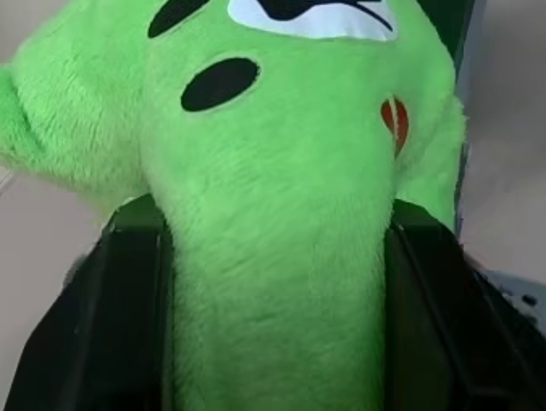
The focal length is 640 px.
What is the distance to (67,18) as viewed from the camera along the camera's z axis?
120mm

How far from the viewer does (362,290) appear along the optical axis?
3.19 inches

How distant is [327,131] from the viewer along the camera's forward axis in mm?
84

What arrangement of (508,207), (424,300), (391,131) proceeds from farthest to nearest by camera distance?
(508,207) → (391,131) → (424,300)

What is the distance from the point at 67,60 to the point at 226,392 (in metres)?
0.067

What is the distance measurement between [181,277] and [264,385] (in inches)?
0.67

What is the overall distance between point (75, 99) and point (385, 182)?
0.184ft

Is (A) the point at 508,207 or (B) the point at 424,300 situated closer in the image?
(B) the point at 424,300

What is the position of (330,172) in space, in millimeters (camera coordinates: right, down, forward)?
(7, -4, 81)

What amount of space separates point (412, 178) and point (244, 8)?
0.135ft

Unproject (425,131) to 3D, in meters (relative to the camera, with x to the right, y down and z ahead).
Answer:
(0.026, -0.013, 0.113)

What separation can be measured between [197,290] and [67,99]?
0.165 ft

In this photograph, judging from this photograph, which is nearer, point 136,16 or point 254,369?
point 254,369

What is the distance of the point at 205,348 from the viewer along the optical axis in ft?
0.262

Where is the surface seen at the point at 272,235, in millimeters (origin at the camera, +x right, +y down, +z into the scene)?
(0, 4, 77)

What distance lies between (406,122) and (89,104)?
53 millimetres

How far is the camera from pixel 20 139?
11.2cm

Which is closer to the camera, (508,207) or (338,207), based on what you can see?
(338,207)

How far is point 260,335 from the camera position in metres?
0.079

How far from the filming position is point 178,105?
0.088 metres

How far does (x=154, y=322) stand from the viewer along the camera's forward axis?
6.7 centimetres

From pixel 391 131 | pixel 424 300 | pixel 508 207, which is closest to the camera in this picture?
pixel 424 300

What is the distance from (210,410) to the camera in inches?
3.23
